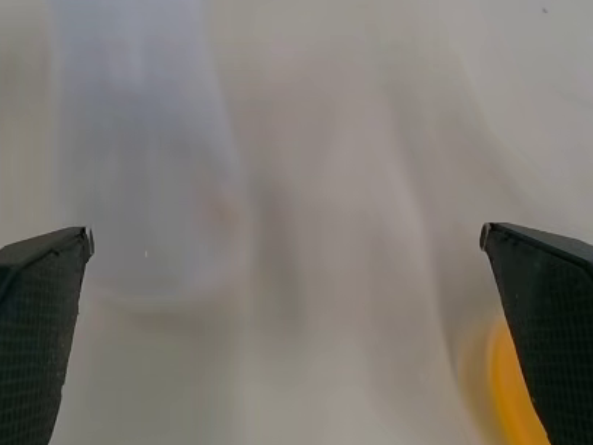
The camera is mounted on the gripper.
Work out how far the spot at pixel x=241, y=288 is from the camera's viewpoint. (in cm) A rough figure will do.

Somewhere near 24 cm.

Work out how far the spot at pixel x=6, y=320 is from the camera's viewpoint. (in cm) A rough figure will do.

Somewhere near 7 cm.

Work out how far the spot at pixel x=410, y=266 is from the camera's viewpoint. (in cm) A rough figure will do.

Somewhere near 25 cm.

Work out how far the spot at pixel x=32, y=405 is from the camera's viewpoint. (in cm) A rough figure will do.

Somewhere near 7 cm.

Work out how far the spot at pixel x=358, y=325 is from the camera's viewpoint. (in cm) A rough figure will do.

Somewhere near 23 cm.

